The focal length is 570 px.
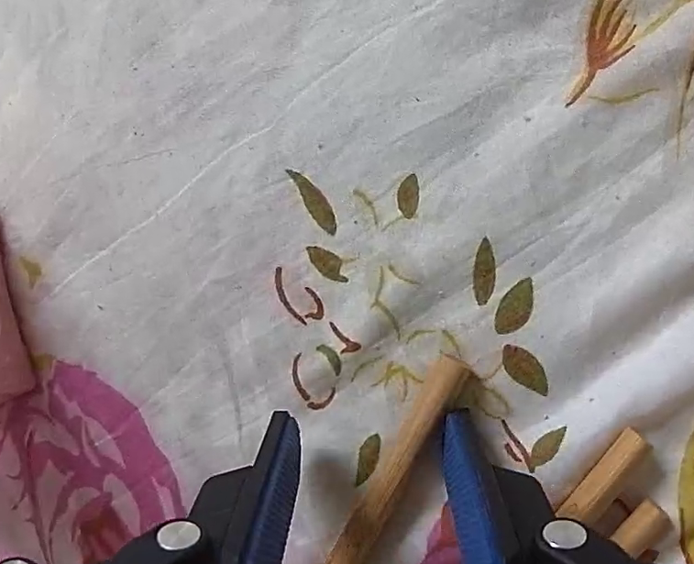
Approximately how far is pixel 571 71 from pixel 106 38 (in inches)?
5.28

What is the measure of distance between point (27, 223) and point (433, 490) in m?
0.144

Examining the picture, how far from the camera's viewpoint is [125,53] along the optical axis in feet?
0.494

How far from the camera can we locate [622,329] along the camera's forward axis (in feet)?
0.373

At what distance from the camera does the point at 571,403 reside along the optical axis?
0.381 feet

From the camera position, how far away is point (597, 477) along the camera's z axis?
0.362 ft

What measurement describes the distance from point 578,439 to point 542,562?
0.157 feet

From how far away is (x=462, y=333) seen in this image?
0.408 ft

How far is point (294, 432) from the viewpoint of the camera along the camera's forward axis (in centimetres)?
11.9

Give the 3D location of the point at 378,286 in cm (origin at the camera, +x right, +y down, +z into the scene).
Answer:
(0.7, 0.1, 12.9)

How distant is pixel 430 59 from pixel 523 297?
0.060 meters

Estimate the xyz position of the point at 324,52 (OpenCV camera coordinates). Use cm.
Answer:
(-0.6, -5.8, 13.5)

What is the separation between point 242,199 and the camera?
0.457 feet

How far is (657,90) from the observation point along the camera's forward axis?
0.112 meters

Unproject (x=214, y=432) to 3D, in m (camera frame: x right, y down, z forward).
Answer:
(-0.034, 0.039, 0.140)

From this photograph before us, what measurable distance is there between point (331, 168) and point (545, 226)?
0.052m

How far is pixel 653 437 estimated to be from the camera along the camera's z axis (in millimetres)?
111

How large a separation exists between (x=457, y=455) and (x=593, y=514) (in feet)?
0.121

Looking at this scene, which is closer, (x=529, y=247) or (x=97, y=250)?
(x=529, y=247)

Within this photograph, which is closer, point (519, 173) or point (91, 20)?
point (519, 173)
